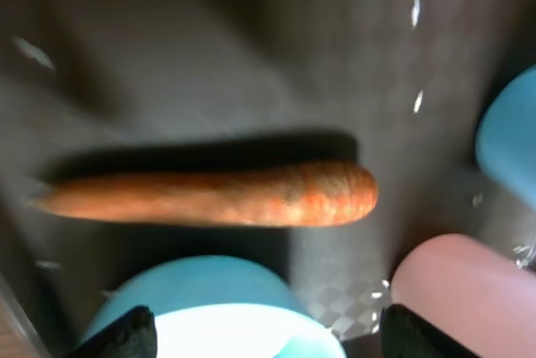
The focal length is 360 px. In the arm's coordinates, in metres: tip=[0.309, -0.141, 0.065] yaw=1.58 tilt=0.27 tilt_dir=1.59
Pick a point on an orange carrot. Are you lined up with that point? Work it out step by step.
Orange carrot: at (319, 193)
Where the gripper would land: (221, 207)
Error right in the image ≈ 0.033 m
Error up in the image ≈ 0.016 m
Image right, in the arm's axes = (cos(yaw), sin(yaw)) = (cos(1.58), sin(1.58)) = (-0.009, 1.000)
Image up, in the arm's axes = (-sin(yaw), cos(yaw)) = (-1.000, -0.009)
Move = error right · image right + error up · image up = 0.033 · (-0.009, 1.000) + 0.016 · (-1.000, -0.009) = (-0.016, 0.033) m
New position = tip + move = (0.309, -0.141) + (-0.016, 0.033) = (0.293, -0.108) m
Distance to move = √((-0.016)² + 0.033²) = 0.037 m
Lined up (within 0.02 m)? 0.037 ≥ 0.02, so no
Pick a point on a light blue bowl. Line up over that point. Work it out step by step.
Light blue bowl: at (195, 284)
Where the gripper would land: (221, 207)
Error right in the image ≈ -0.015 m
Error up in the image ≈ -0.014 m
Image right, in the arm's axes = (cos(yaw), sin(yaw)) = (cos(1.58), sin(1.58)) = (-0.009, 1.000)
Image up, in the arm's axes = (-sin(yaw), cos(yaw)) = (-1.000, -0.009)
Move = error right · image right + error up · image up = -0.015 · (-0.009, 1.000) + (-0.014) · (-1.000, -0.009) = (0.014, -0.015) m
New position = tip + move = (0.309, -0.141) + (0.014, -0.015) = (0.323, -0.156) m
Distance to move = √(0.014² + (-0.015)²) = 0.021 m
Lined up before the move (within 0.02 m)? 0.021 ≥ 0.02, so no
